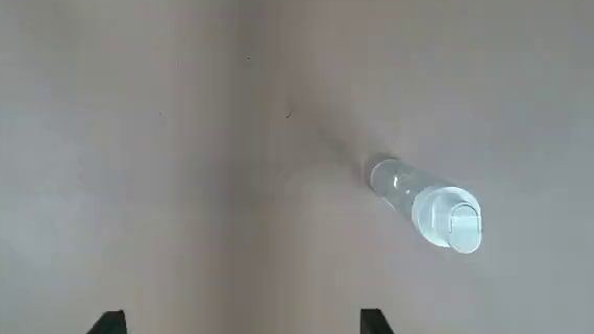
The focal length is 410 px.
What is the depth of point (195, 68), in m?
0.589
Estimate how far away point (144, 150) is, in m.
0.610
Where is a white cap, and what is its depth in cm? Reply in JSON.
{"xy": [445, 211], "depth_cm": 36.8}
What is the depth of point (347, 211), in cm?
61.2
